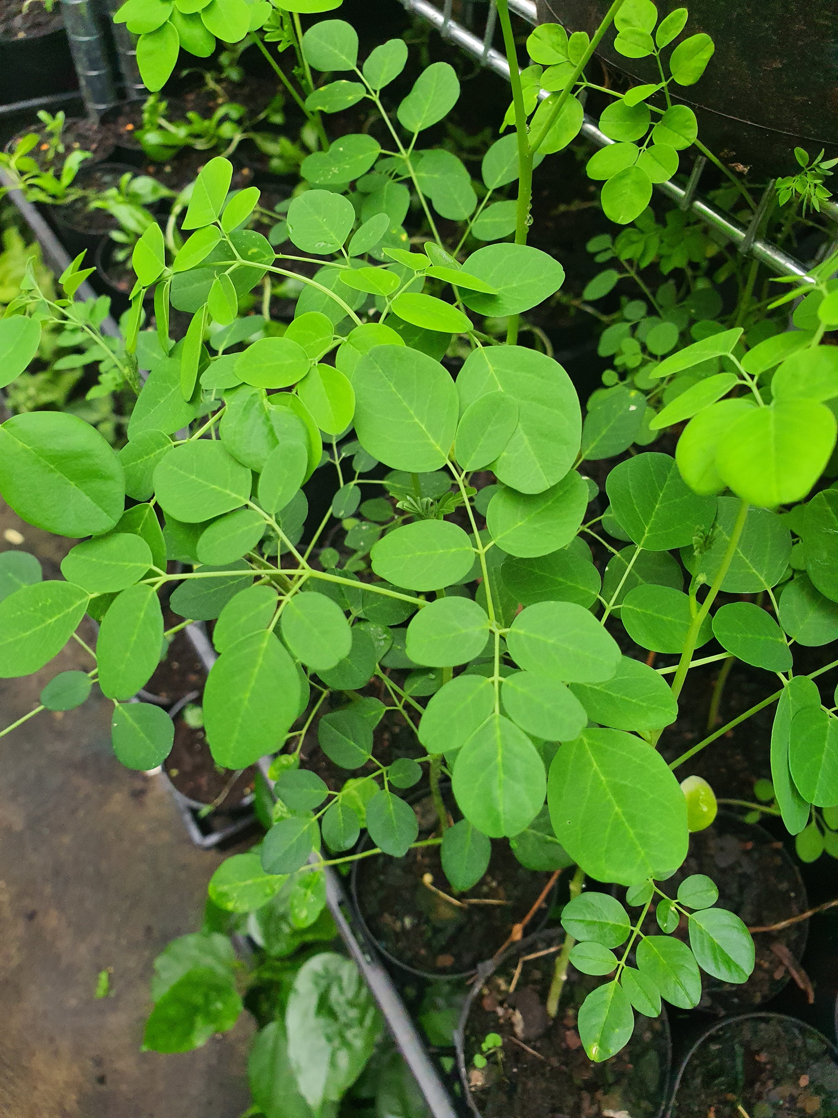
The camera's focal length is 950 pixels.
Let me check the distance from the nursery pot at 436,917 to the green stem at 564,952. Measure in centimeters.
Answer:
9.3cm
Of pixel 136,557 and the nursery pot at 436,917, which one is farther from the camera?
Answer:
the nursery pot at 436,917
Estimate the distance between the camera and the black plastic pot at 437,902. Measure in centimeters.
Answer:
55.3cm
